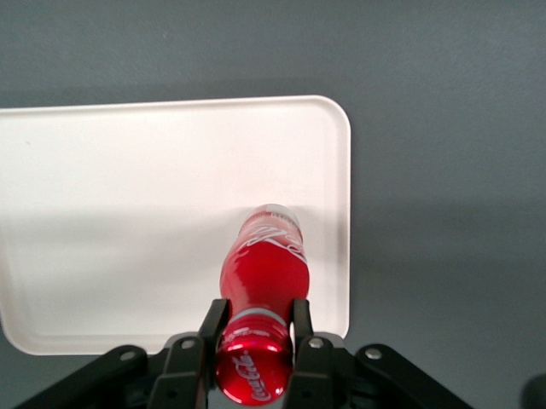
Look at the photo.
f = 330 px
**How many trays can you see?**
I can see one tray.

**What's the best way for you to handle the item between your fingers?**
I should keep a firm but gentle grip so it doesn't slip or get crushed, and lower it slowly before letting go.

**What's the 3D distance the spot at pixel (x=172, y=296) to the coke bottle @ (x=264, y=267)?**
The distance is about 23.0 cm.

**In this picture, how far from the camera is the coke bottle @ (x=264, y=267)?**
The depth is 16.5 cm.

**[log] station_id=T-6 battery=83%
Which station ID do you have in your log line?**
The station ID in the log line is T-6.

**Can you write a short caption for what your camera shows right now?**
A black gripper holds a red Coca-Cola bottle over a white tray on a grey surface.

